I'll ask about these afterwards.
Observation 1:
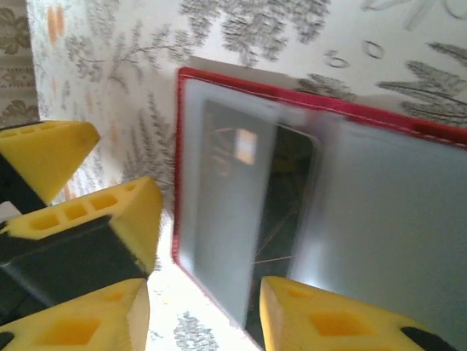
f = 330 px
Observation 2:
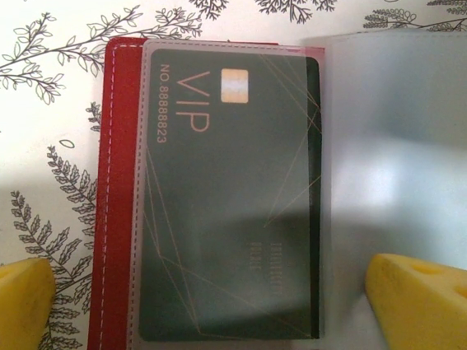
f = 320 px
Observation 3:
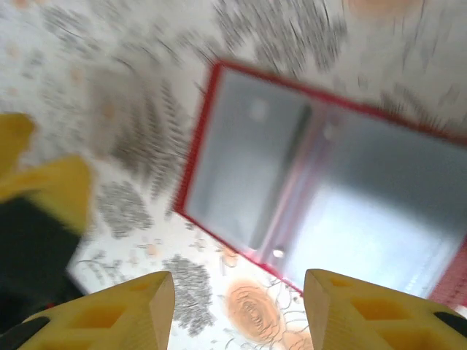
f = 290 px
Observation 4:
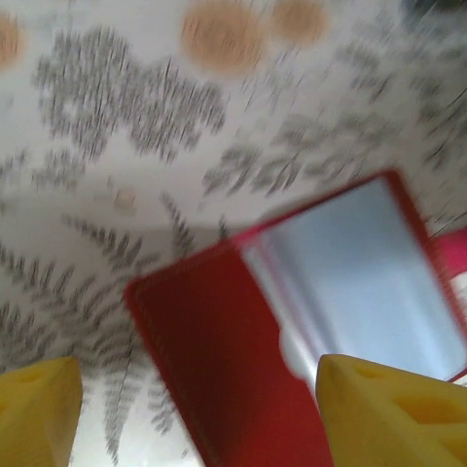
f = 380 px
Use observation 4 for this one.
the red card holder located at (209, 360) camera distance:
159 millimeters
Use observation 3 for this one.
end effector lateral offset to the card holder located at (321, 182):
43 millimeters to the right
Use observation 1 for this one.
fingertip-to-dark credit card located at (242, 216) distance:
41 millimeters
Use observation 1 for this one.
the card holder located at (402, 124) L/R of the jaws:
Right
